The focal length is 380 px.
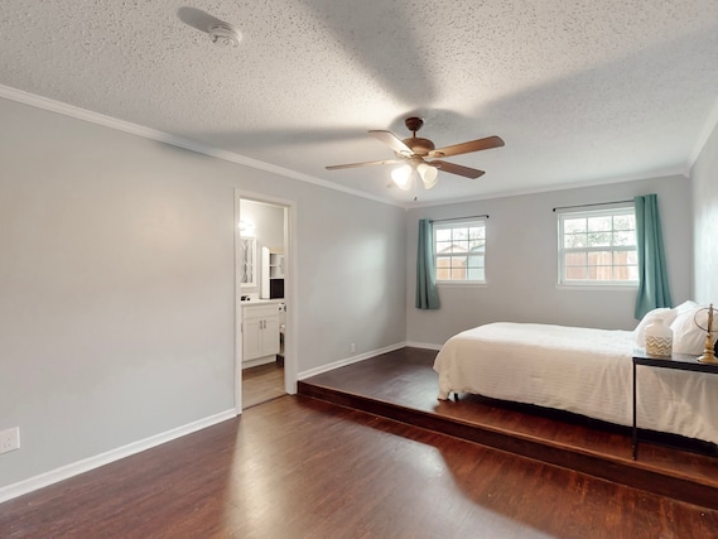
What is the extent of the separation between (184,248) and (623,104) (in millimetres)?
3367

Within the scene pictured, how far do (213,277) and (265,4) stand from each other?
233 cm

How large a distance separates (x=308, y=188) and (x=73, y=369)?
2.78 metres

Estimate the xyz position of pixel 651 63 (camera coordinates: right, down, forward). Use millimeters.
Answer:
(1539, -1083, 2014)

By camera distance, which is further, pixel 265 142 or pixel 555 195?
pixel 555 195

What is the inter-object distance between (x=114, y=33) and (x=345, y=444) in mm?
2912

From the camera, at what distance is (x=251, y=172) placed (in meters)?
3.73

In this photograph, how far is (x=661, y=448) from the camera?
8.43 feet

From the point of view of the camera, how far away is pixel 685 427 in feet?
8.15

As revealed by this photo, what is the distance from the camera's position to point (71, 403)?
97.8 inches

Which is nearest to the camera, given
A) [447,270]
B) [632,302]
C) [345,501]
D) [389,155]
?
[345,501]

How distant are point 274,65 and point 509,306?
4.37 meters

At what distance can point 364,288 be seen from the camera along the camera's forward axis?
17.0ft

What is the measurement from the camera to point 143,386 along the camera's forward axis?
2.86m

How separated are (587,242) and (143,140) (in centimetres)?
491

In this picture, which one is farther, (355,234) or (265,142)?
(355,234)

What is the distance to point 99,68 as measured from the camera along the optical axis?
2.04 m

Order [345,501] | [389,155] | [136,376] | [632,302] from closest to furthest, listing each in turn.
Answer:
[345,501]
[136,376]
[389,155]
[632,302]

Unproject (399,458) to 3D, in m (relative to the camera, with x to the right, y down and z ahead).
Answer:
(0.29, 1.35, 2.71)

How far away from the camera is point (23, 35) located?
5.76 feet

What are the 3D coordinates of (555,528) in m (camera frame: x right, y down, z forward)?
(1.01, 1.33, 1.97)

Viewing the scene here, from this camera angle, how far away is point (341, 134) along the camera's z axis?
301cm

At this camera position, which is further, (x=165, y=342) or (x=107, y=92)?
(x=165, y=342)
